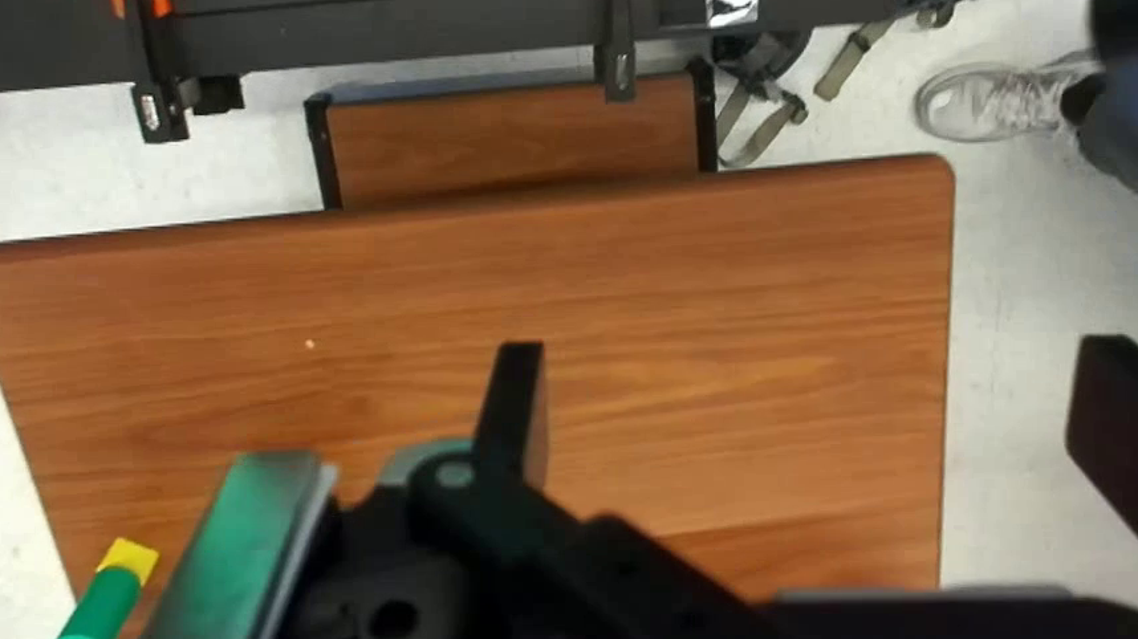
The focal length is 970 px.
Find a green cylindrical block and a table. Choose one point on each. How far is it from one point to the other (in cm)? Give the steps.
Green cylindrical block: pixel (98, 617), depth ≈ 55.5 cm
Table: pixel (357, 304), depth ≈ 58.9 cm
Difference in the image plane ≈ 22.4 cm
Depth difference = 58.9 − 55.5 = 3.4 cm
Total distance = √(difference in the image plane² + depth difference²) = √(22.4² + 3.4²) = 22.7 cm
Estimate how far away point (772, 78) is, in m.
1.264
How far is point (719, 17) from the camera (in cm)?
58.5
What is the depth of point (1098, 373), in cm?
15.4
